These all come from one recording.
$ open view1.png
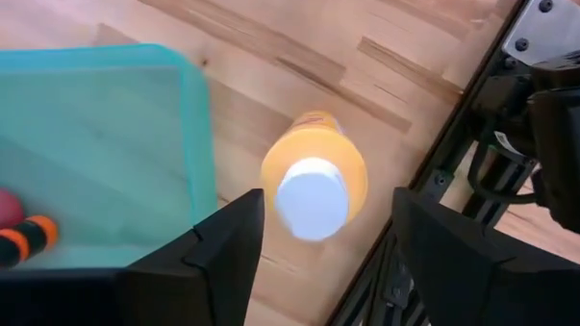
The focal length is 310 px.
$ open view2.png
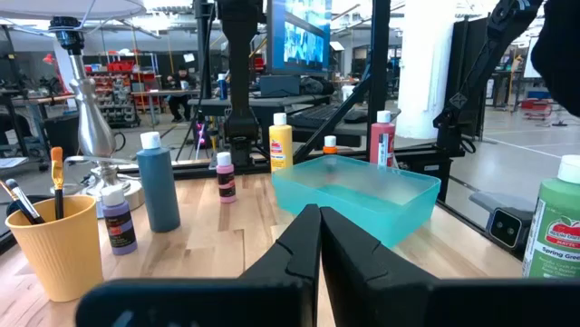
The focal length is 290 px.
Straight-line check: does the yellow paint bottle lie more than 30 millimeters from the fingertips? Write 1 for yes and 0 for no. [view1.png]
0
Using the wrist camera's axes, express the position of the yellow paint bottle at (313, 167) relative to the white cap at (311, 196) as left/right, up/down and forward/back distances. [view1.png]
1 millimeter to the right, then 10 millimeters up, then 2 millimeters forward
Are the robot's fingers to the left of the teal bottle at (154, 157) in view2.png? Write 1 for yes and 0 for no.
0
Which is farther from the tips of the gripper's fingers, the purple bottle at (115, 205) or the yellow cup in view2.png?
the purple bottle
